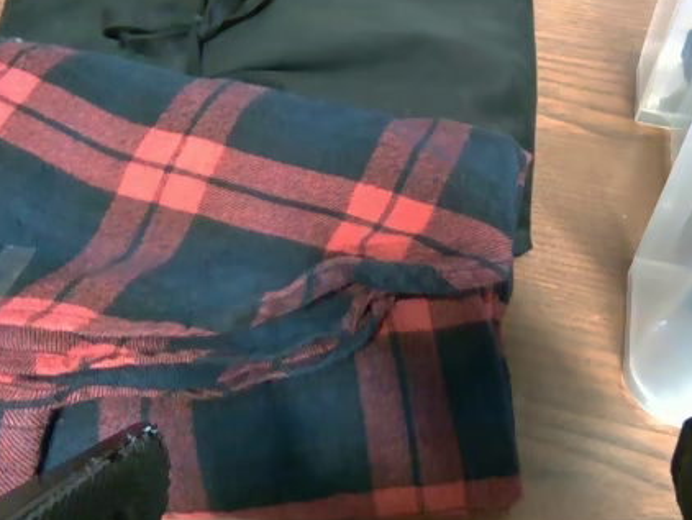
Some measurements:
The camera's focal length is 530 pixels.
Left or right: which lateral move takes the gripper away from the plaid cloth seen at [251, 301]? right
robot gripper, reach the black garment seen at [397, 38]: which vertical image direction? up
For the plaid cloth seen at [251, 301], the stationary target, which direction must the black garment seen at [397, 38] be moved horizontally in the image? left
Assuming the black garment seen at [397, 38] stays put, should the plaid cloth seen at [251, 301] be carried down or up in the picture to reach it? up
